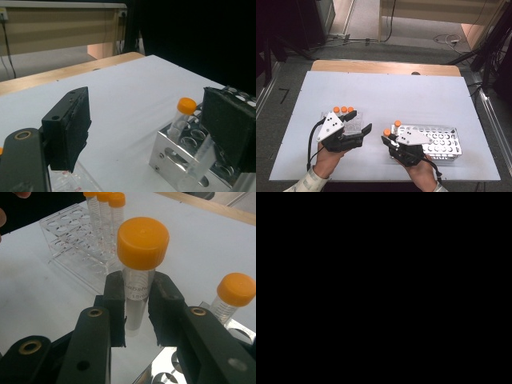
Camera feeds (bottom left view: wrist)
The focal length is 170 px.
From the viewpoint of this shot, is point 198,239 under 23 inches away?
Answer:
Yes
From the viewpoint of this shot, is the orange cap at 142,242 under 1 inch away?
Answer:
No
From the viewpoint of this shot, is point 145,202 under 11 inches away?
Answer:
No
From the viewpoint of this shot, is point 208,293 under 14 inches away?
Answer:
Yes
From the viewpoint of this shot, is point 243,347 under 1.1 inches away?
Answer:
No
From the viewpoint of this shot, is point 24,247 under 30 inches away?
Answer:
Yes
